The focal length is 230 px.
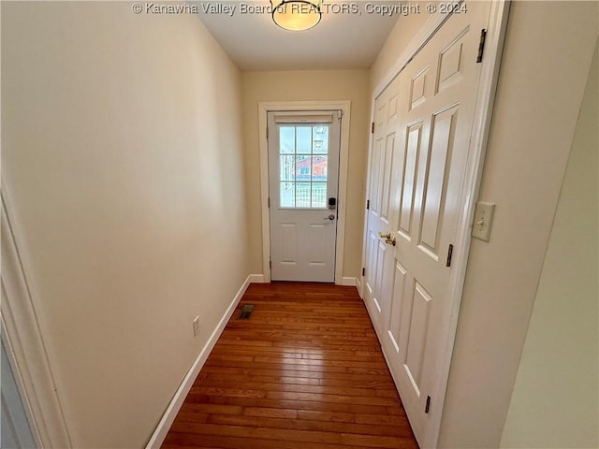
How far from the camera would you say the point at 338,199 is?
264 centimetres

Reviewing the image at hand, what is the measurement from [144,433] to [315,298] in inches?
68.5

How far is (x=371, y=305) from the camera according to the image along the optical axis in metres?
2.18

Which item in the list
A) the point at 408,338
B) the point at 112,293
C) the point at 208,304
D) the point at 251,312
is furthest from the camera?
the point at 251,312

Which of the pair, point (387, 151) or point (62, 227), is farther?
point (387, 151)

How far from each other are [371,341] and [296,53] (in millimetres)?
2549

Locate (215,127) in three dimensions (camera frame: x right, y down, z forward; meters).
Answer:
(-0.67, -0.77, 1.86)

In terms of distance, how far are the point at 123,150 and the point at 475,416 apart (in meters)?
1.62

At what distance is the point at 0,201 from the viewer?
1.79 feet

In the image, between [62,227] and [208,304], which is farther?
[208,304]

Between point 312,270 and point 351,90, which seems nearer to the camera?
point 351,90

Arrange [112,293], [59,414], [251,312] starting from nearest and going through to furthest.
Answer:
[59,414] → [112,293] → [251,312]

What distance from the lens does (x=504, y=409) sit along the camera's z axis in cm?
67

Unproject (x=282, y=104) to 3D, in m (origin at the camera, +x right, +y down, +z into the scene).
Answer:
(-0.18, -1.26, 2.45)

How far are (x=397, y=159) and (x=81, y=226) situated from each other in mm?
1639

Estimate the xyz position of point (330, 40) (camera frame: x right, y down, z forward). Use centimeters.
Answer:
(25, -146, 186)

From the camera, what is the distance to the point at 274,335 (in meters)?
1.98

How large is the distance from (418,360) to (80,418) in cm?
141

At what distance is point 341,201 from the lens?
8.64 feet

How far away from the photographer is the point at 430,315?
42.8 inches

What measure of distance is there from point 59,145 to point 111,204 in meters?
0.24

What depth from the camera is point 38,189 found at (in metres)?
0.64

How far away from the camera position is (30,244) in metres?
0.62
